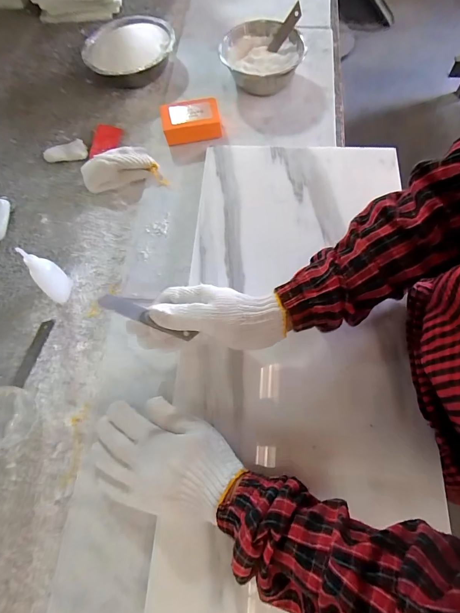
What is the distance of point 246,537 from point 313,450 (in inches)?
4.83

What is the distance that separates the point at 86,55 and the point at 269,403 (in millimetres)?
690

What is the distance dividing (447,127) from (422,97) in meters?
0.367

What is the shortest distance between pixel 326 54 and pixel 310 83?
0.085 meters

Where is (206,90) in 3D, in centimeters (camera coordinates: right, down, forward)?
(-3.4, -39.2, 58.9)

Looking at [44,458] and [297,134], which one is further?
[297,134]

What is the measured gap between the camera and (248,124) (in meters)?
0.542

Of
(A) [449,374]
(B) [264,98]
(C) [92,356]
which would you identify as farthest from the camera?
(B) [264,98]

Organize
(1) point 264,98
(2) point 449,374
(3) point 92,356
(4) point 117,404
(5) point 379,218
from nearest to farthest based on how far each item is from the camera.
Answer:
(2) point 449,374 < (5) point 379,218 < (4) point 117,404 < (3) point 92,356 < (1) point 264,98

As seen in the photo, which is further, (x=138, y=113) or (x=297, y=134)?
(x=138, y=113)

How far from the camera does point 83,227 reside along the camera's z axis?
1.680 feet

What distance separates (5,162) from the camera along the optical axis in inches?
23.17

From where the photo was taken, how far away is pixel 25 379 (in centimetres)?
42.4

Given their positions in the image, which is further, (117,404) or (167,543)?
(117,404)

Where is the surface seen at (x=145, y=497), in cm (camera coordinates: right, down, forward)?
(-8.1, 19.3, 31.5)

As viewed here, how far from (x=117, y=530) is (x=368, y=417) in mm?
297

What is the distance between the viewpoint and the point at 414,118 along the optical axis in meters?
1.586

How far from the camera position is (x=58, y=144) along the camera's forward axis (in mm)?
596

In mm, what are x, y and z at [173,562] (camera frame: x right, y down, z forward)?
(-52, 256, 306)

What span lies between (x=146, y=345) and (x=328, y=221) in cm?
30.1

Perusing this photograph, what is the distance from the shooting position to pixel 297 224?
44.5 centimetres

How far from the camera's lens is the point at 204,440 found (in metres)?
0.312

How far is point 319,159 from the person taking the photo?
481mm
